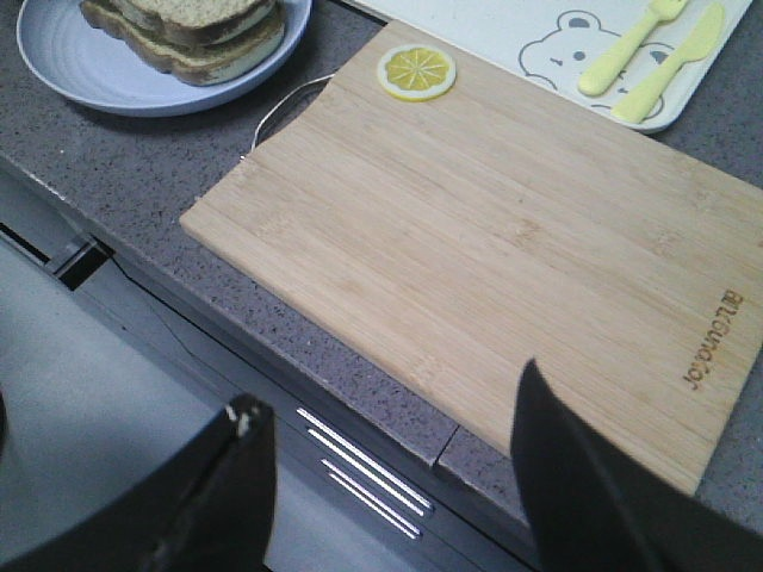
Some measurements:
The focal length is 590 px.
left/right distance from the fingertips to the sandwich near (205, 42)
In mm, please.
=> 131 millimetres left or so.
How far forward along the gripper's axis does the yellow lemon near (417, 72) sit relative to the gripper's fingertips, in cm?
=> About 36.0 centimetres, forward only.
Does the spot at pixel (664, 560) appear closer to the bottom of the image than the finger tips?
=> Yes.
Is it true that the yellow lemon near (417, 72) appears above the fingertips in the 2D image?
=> Yes.
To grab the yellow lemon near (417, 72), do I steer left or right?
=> The yellow lemon near (417, 72)? right.
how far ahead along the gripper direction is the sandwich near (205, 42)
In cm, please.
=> Still 36.1 centimetres.
